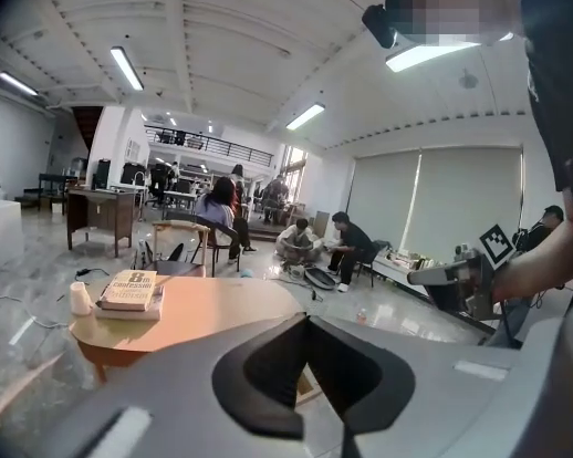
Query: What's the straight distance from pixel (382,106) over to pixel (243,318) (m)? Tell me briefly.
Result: Looks like 3.33 meters.
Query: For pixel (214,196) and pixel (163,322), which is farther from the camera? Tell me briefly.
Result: That would be pixel (214,196).
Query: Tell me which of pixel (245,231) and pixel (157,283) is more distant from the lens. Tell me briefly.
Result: Pixel (245,231) is farther.
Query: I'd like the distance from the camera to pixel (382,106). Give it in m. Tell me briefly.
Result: That's 2.14 meters.
